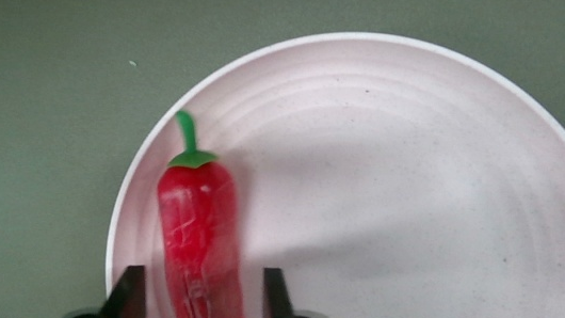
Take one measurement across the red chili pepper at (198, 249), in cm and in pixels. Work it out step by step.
Actual span ≈ 3.1 cm
Edge pixels: (165, 253), (238, 245)
Span in pixels = √((238 − 165)² + (253 − 245)²) = 73 px
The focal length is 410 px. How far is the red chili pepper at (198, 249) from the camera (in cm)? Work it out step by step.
Distance = focal length × actual span ÷ span in pixels = 410 × 3.1 ÷ 73 = 17.4 cm
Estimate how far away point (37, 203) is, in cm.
20.8
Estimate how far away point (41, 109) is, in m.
0.208
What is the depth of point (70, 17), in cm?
20.6
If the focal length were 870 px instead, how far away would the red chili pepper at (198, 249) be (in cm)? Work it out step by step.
Distance = focal length × actual span ÷ span in pixels = 870 × 3.1 ÷ 73 = 36.9 cm
